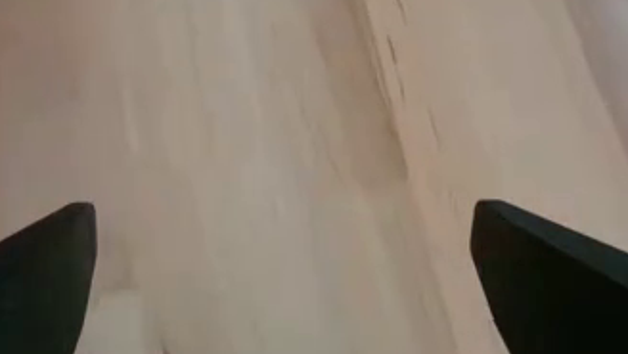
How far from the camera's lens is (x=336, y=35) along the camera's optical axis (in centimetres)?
20.9

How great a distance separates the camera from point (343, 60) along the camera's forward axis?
20.7 cm

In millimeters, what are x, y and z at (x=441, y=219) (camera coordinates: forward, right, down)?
(206, 39, 13)

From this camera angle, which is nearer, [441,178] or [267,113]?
[267,113]

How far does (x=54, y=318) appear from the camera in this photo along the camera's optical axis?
86 mm

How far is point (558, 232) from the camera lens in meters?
0.097

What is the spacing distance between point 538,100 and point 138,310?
6.77 inches

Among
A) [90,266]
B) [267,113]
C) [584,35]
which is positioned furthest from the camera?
[584,35]

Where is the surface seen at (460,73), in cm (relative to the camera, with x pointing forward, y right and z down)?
(23.2, 5.2, -3.8)

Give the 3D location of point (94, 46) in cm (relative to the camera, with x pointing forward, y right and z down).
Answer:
(16.5, -6.1, -3.6)

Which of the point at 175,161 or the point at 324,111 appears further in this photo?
the point at 324,111

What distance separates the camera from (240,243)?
0.554 feet

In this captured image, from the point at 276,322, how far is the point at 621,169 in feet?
0.532

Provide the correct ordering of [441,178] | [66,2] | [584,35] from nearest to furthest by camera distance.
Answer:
[66,2] < [441,178] < [584,35]

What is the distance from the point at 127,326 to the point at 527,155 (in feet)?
0.506

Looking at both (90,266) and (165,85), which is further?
(165,85)

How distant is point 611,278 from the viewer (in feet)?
0.267

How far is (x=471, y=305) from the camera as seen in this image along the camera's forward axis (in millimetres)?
201

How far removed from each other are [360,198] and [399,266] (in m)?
0.023

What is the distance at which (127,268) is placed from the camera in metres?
0.152

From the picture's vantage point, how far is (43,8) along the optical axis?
0.526ft

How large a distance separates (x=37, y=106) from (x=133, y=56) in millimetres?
31

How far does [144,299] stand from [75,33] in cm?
7.4
